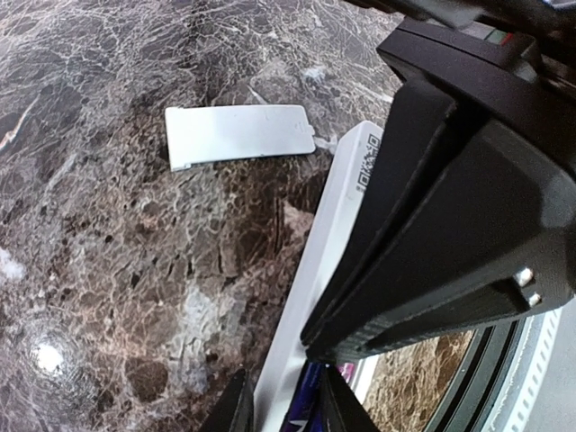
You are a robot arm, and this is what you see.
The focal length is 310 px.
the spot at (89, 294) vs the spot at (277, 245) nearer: the spot at (89, 294)
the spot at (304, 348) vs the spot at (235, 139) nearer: the spot at (304, 348)
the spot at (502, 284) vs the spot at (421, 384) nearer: the spot at (502, 284)
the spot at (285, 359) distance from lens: 9.2 cm
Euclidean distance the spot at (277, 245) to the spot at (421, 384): 10.4 cm
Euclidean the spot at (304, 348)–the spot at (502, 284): 6.3 cm
